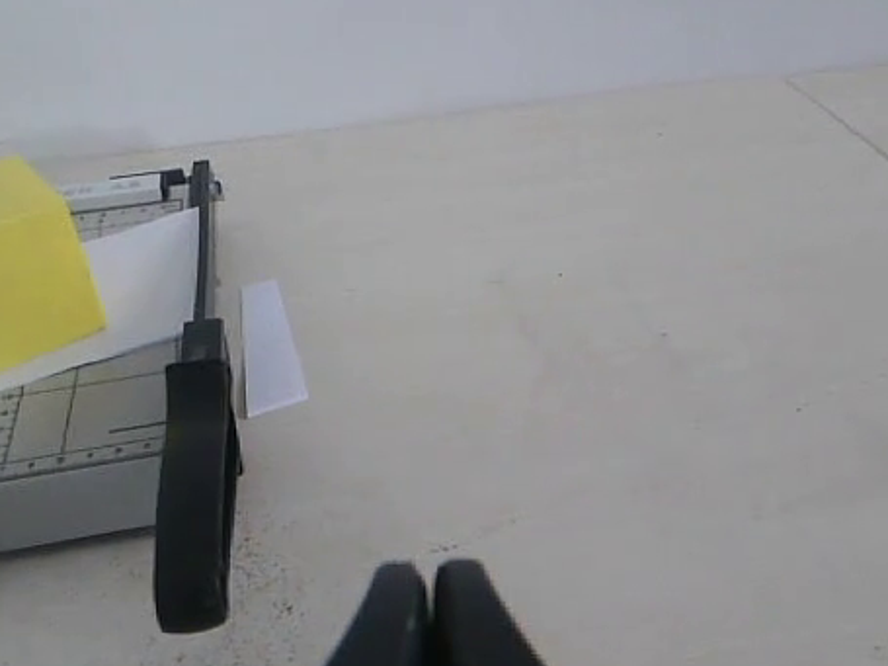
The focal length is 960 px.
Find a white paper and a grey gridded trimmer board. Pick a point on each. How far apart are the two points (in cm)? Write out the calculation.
White paper: at (270, 356), depth: about 45.0 cm
Grey gridded trimmer board: at (49, 461), depth: about 34.5 cm
Gap in the image plane: about 7.2 cm
Depth gap = 45.0 - 34.5 = 10.5 cm
Total distance = sqrt(gap in the image plane^2 + depth gap^2) = sqrt(7.2^2 + 10.5^2) = 12.7 cm
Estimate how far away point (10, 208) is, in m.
0.373
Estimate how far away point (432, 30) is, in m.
0.620
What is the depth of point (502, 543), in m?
0.350
